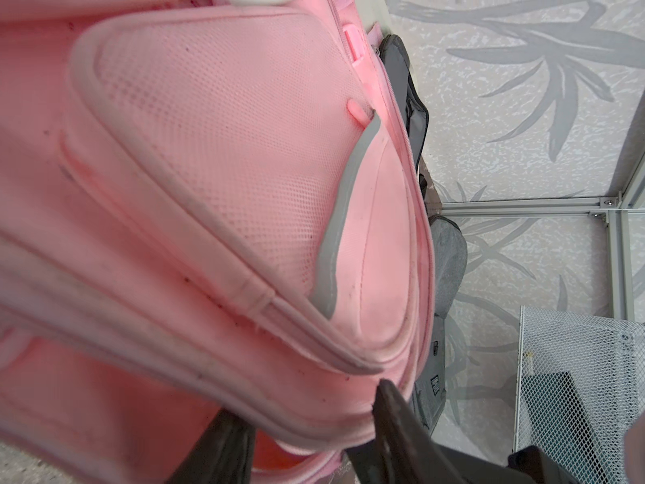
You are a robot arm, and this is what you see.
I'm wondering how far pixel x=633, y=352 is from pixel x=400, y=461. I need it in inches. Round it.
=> 29 inches
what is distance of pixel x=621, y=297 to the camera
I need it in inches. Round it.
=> 23 inches
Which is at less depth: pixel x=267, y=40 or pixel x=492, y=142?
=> pixel x=267, y=40
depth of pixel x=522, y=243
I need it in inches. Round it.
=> 29 inches
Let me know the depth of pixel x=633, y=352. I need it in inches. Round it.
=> 21 inches
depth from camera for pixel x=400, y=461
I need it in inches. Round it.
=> 3 inches
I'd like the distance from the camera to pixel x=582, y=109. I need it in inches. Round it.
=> 19 inches
